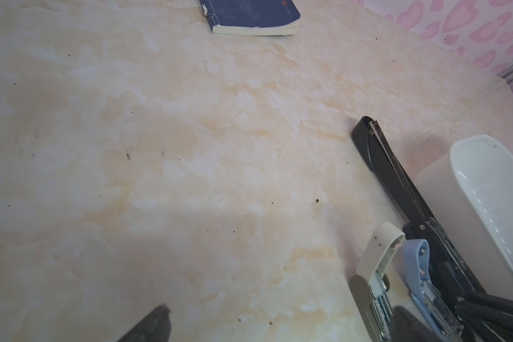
Question: Figure out the three-component gripper-frame offset to the blue book. [cm] Leave out the unit. Positive means right and up and forward.
Answer: (-3.9, 15.7, 32.5)

